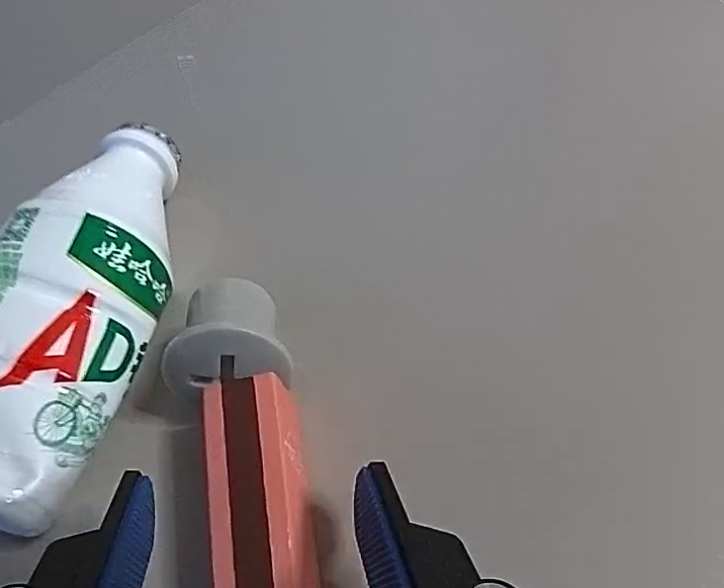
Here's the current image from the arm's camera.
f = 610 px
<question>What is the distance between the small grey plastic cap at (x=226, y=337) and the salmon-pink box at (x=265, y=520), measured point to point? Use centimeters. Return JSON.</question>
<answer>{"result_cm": 4.4}</answer>
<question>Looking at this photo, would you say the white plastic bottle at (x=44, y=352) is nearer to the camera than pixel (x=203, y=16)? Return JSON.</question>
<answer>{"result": true}</answer>
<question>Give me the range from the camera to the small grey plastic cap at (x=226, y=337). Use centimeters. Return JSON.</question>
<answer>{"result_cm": 13.8}</answer>
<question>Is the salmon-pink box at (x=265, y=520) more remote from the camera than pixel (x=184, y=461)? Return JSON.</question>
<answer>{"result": false}</answer>
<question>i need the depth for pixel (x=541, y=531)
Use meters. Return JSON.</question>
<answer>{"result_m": 0.126}</answer>
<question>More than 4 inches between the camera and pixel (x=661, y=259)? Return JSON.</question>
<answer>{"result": true}</answer>
